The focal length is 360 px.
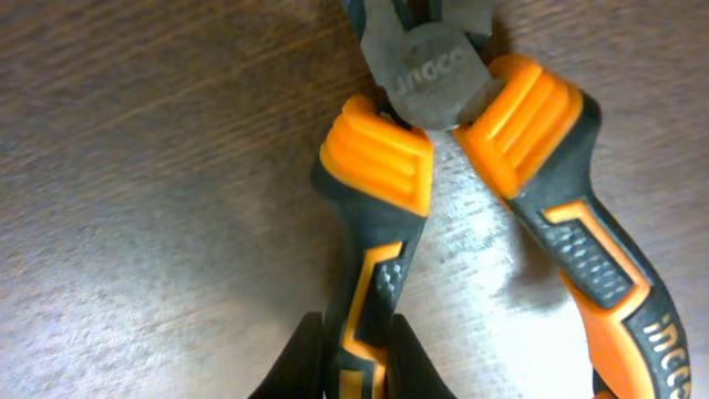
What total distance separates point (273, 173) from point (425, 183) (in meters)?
0.034

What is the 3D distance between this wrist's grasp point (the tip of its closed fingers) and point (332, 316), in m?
0.018

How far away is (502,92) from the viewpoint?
0.211 ft

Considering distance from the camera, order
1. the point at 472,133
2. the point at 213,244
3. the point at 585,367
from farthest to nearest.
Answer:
the point at 585,367 > the point at 213,244 > the point at 472,133

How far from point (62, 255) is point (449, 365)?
0.119 meters

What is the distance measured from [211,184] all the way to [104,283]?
43mm

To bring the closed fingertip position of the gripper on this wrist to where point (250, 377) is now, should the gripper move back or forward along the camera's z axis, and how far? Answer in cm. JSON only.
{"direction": "forward", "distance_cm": 2.4}

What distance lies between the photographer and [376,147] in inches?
2.68

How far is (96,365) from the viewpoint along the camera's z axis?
11.0 cm

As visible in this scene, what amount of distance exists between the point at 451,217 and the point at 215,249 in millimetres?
61

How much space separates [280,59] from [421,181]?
36 mm

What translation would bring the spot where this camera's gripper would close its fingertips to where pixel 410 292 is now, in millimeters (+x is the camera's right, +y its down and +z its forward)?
(17, -8, 9)

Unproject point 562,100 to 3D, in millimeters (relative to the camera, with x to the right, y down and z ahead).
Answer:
(39, -18, 65)

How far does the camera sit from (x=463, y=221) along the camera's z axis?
0.304ft

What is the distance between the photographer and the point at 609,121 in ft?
0.267

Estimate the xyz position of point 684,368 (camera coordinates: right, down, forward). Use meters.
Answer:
(0.075, 0.038, 0.081)

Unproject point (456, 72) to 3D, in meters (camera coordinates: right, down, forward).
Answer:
(0.019, -0.022, 0.064)

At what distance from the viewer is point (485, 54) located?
7.2 centimetres

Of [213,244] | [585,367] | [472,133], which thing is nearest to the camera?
[472,133]

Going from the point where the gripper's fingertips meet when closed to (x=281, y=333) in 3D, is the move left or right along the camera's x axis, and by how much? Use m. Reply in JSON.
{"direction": "left", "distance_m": 0.021}

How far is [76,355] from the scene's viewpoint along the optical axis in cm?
10.7

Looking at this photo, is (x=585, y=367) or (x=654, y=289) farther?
(x=585, y=367)

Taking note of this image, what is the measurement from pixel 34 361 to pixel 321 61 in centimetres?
12.3

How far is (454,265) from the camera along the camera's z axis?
0.328 feet

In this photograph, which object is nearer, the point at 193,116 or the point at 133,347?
the point at 193,116

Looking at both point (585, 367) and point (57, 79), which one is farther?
point (585, 367)

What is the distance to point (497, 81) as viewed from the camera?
64 mm
